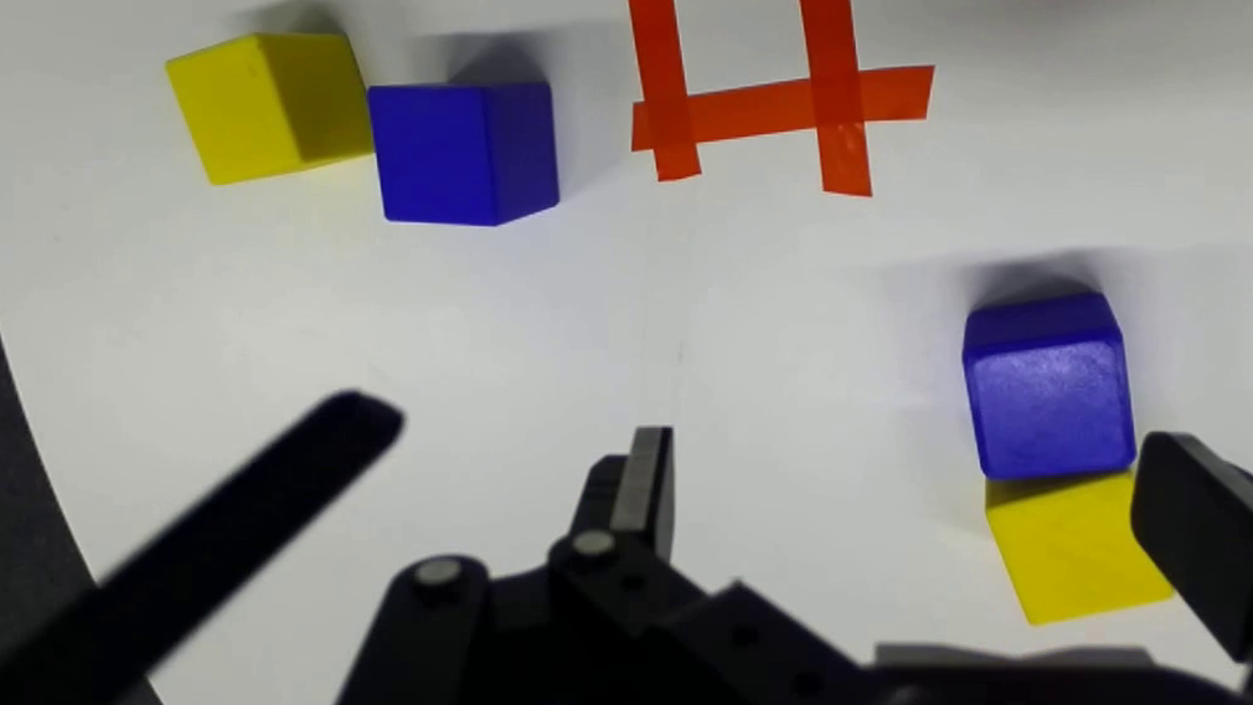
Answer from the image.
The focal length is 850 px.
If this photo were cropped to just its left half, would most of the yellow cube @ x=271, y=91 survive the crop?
yes

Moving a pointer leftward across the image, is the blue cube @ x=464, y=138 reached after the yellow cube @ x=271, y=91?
no

